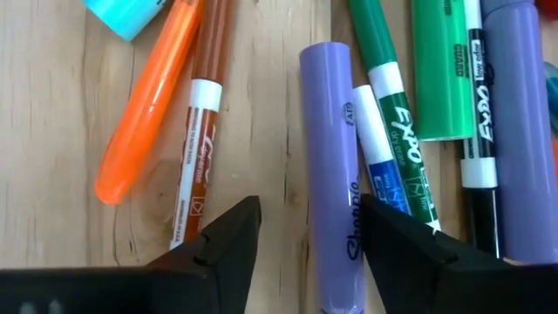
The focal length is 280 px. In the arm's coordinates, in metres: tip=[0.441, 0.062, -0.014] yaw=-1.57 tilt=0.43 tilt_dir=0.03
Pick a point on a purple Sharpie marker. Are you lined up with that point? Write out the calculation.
Purple Sharpie marker: at (331, 166)
Spot straight below the gripper: (311, 205)
Offset right in the picture ≈ 0.005 m
Offset up in the picture ≈ 0.014 m
Picture right, in the arm's axes = (cos(yaw), sin(yaw)) = (cos(-1.57), sin(-1.57)) = (0.001, -1.000)
Picture up, in the arm's axes = (-sin(yaw), cos(yaw)) = (1.000, 0.001)
Move = offset right × picture right + offset up × picture up = 0.005 × (0.001, -1.000) + 0.014 × (1.000, 0.001) = (0.014, -0.005) m
New position = tip + move = (0.441, 0.062) + (0.014, -0.005) = (0.455, 0.057) m
Distance to move = √(0.014² + (-0.005)²) = 0.015 m
Lined up (within 0.02 m)? 0.015 < 0.02, so yes
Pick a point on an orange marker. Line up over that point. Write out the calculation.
Orange marker: at (144, 113)
Spot straight below the gripper: (311, 205)
Offset right in the picture ≈ -0.058 m
Offset up in the picture ≈ 0.032 m
Picture right, in the arm's axes = (cos(yaw), sin(yaw)) = (cos(-1.57), sin(-1.57)) = (0.001, -1.000)
Picture up, in the arm's axes = (-sin(yaw), cos(yaw)) = (1.000, 0.001)
Move = offset right × picture right + offset up × picture up = -0.058 × (0.001, -1.000) + 0.032 × (1.000, 0.001) = (0.032, 0.058) m
New position = tip + move = (0.441, 0.062) + (0.032, 0.058) = (0.473, 0.120) m
Distance to move = √(0.032² + 0.058²) = 0.066 m
Lined up already (within 0.02 m)? 0.066 ≥ 0.02, so no
